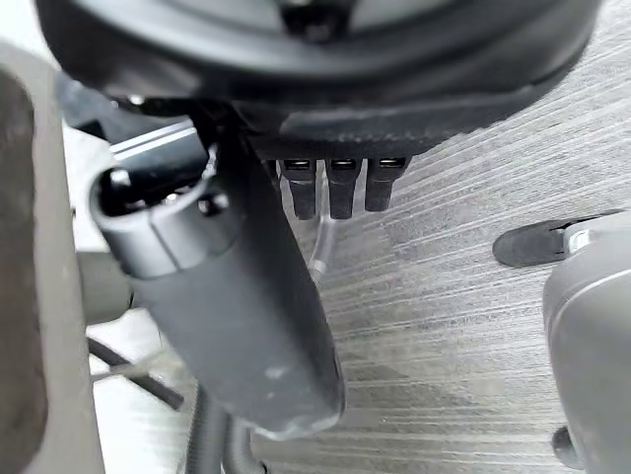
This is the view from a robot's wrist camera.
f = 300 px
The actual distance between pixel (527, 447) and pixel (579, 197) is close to 454 mm.
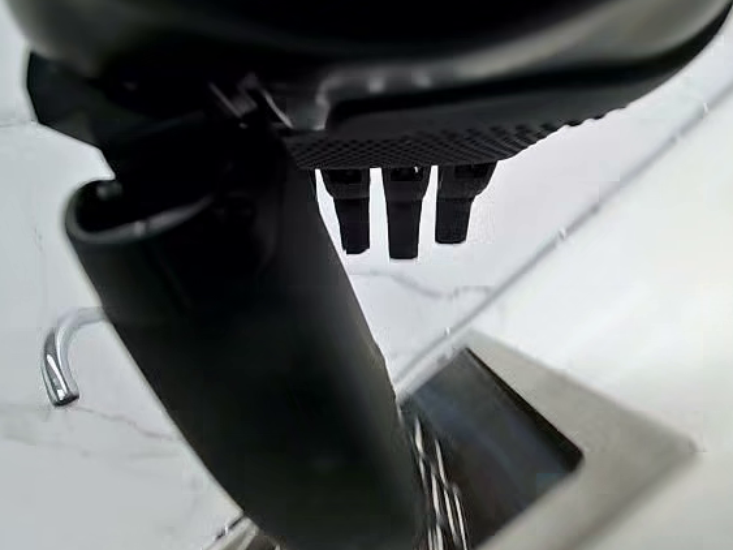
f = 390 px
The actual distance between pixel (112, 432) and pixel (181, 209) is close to 741 mm.
